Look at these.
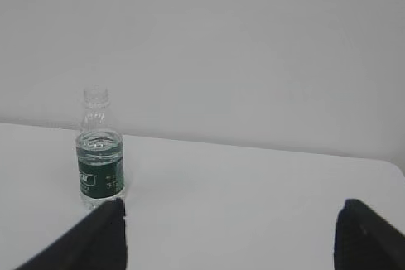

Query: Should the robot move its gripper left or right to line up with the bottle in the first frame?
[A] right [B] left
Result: [B]
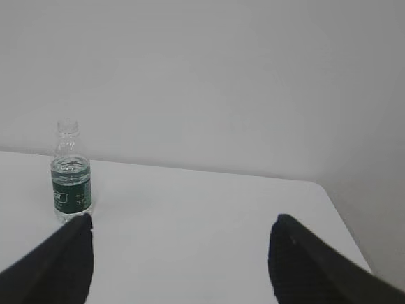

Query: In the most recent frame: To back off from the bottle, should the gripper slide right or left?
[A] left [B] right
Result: [B]
